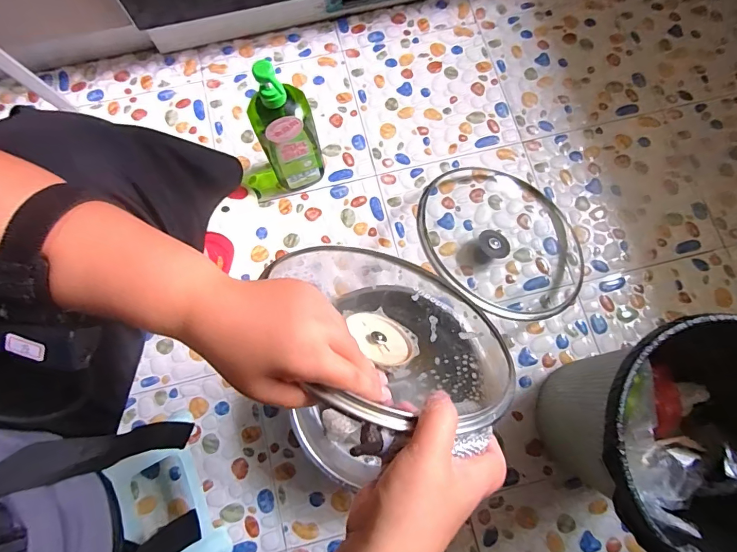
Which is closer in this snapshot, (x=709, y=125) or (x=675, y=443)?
(x=675, y=443)

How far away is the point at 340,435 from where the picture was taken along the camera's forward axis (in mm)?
650

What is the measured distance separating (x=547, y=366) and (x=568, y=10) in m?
0.757

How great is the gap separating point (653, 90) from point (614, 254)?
14.56 inches

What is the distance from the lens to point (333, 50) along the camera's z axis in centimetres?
87.9

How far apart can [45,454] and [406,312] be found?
32.4 cm

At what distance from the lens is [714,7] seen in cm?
87.0

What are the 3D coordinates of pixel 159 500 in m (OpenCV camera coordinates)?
(-0.342, 0.367, 0.669)

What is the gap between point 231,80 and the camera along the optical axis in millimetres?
859

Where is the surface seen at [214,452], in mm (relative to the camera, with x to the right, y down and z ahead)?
(-259, 296, 688)

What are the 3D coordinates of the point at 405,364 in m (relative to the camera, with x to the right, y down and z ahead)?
(0.034, 0.081, 0.376)

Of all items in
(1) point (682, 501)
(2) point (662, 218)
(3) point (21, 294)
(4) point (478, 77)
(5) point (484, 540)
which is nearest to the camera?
(3) point (21, 294)

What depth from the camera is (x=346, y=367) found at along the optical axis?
0.904 feet

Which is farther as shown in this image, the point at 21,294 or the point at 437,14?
the point at 437,14

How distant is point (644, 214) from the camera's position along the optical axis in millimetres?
767

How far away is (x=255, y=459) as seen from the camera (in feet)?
2.259

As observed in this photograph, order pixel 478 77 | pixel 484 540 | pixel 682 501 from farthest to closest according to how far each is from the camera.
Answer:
pixel 478 77
pixel 484 540
pixel 682 501

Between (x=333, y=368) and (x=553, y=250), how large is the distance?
627mm

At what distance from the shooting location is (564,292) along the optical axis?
2.444 feet

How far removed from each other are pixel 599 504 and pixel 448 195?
58.3cm

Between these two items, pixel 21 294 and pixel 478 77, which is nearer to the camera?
pixel 21 294

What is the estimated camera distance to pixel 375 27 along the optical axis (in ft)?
2.897

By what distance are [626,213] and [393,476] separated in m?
0.745
